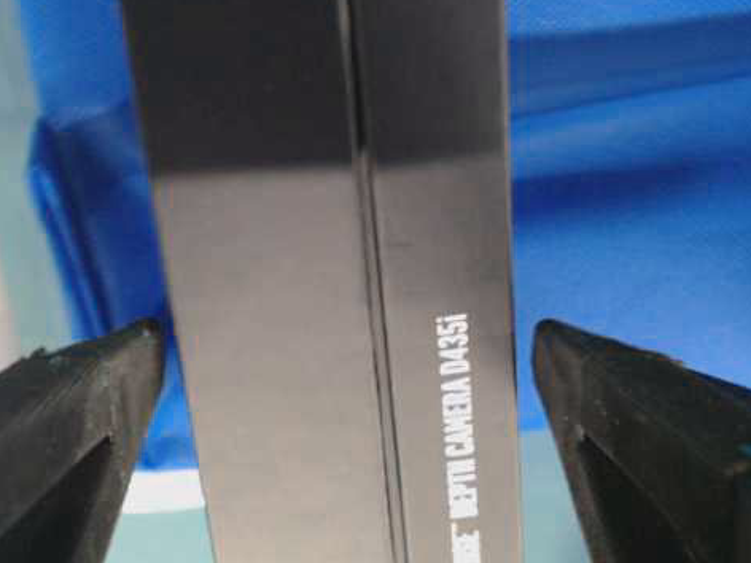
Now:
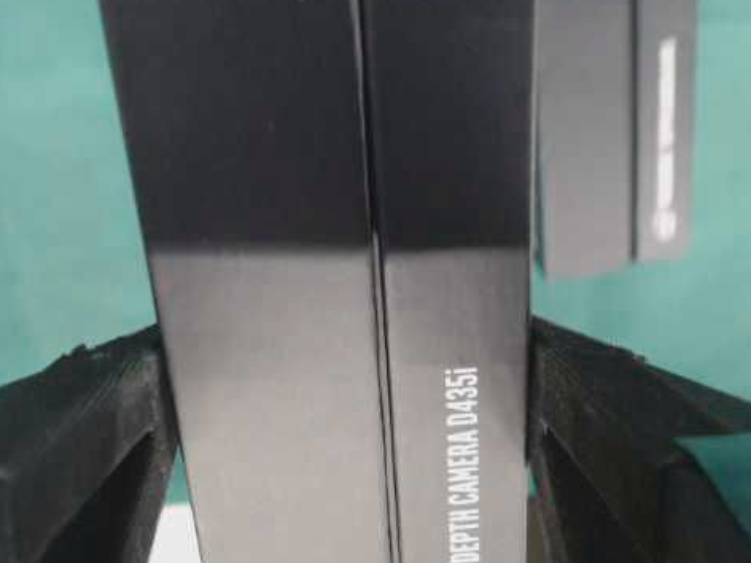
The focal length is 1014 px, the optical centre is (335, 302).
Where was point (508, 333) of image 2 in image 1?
moved
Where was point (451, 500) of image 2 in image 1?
moved
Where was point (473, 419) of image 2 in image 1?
moved
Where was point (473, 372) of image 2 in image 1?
moved
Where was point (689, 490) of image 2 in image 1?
on the gripper
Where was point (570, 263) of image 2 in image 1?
out of view
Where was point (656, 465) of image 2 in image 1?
on the gripper
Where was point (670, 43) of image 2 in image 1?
out of view
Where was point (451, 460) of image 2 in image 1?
moved
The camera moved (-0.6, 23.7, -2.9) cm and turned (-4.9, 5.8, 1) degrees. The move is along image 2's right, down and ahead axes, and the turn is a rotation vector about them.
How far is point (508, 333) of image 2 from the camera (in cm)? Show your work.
Match in image 1: it moved, so can't triangulate
Depth by eye ≈ 14.3 cm
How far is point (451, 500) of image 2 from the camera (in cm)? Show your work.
Match in image 1: it moved, so can't triangulate
Depth by eye ≈ 15.6 cm
